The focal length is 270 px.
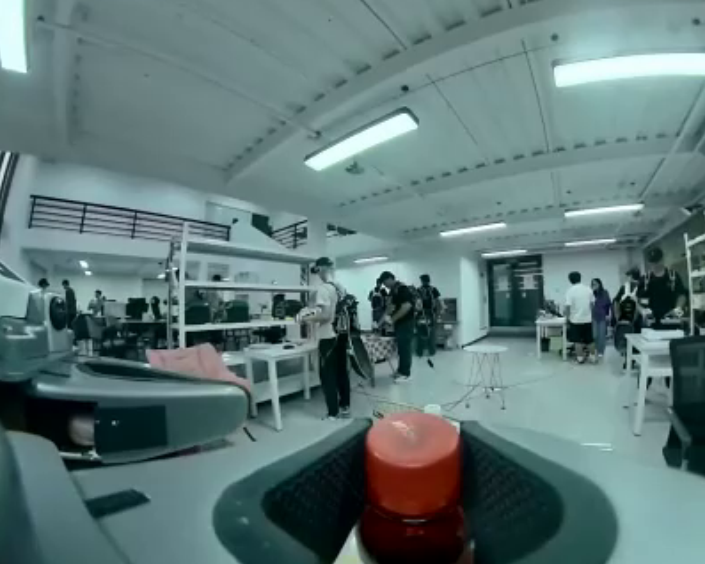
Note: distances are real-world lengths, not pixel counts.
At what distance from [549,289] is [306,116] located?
18.430ft

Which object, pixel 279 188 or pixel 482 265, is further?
pixel 482 265

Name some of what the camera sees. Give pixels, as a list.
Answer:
- red cap (412, 460)
- small bottle (412, 529)

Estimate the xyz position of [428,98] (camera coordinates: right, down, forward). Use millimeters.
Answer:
(576, -1562, 1940)

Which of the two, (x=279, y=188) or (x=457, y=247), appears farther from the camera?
(x=457, y=247)

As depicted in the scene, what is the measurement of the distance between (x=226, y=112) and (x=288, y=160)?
3.205 feet

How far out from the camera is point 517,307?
518.3cm

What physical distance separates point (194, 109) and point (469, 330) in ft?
19.895

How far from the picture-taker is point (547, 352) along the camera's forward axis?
4.346 meters

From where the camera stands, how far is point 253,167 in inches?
113.47

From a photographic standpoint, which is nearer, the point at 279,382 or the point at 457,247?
the point at 279,382

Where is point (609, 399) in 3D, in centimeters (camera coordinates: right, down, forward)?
(267.7, 128.7, 186.3)

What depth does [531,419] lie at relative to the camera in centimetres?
198.9

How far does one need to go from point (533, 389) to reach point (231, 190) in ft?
15.835

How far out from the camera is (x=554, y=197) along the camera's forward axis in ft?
11.145

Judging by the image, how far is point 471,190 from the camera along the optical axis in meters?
3.642

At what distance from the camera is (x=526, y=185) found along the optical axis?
125.90 inches

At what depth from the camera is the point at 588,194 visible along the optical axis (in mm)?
3055
